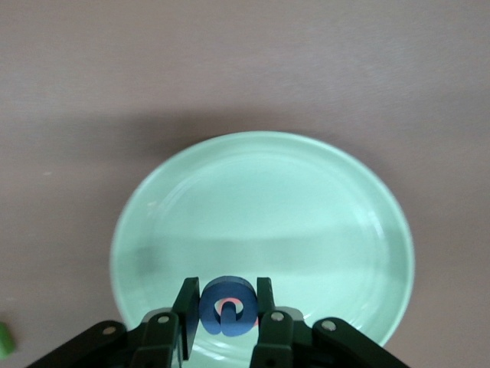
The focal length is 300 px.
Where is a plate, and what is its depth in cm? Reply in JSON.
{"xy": [268, 200], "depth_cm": 20.4}
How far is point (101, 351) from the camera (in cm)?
9.9
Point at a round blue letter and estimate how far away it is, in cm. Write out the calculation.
Position in the image: (210, 310)
Opposite edges: (228, 276), (228, 336)
Size in pixels = 336 − 276 = 60 px
Real size ≈ 2.8 cm
Depth = focal length × real size ÷ size in pixels = 300 × 2.8 ÷ 60 = 14.0 cm
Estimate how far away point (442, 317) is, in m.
0.227
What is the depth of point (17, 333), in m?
0.249
